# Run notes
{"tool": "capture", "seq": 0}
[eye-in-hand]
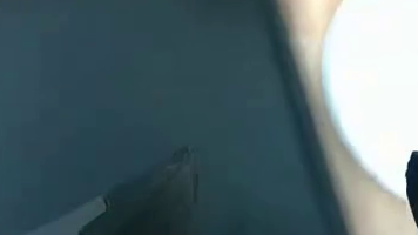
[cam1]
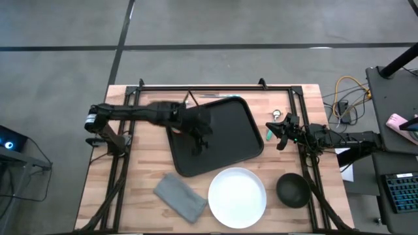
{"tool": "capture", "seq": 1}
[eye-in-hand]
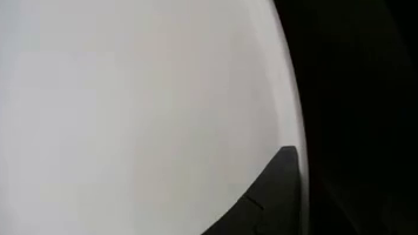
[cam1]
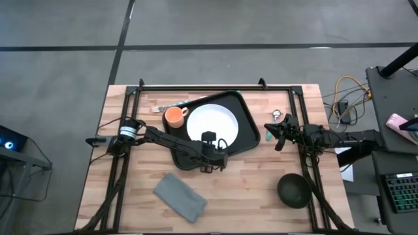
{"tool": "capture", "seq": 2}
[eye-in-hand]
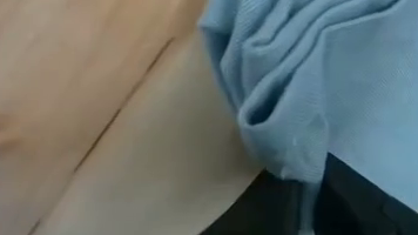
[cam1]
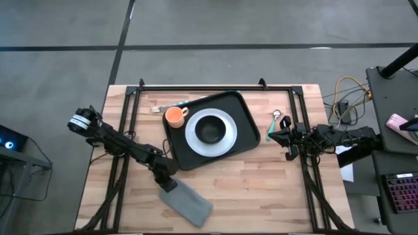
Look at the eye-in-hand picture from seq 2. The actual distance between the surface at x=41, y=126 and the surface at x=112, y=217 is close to 2.8 centimetres.
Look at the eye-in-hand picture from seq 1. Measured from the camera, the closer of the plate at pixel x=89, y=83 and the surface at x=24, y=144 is the plate at pixel x=89, y=83.
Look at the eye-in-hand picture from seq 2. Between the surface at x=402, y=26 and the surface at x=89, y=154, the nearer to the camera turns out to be the surface at x=89, y=154.
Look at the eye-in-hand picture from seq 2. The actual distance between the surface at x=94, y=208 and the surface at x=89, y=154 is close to 1.4 centimetres.
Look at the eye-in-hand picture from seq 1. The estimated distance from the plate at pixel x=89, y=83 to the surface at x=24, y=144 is 5.6 centimetres.
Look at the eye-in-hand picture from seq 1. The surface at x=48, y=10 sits 19.3 centimetres from the camera.
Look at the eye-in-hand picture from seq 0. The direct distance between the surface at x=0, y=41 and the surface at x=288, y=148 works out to 33.5 centimetres.
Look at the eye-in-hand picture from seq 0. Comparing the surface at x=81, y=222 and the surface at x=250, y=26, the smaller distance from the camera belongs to the surface at x=81, y=222.
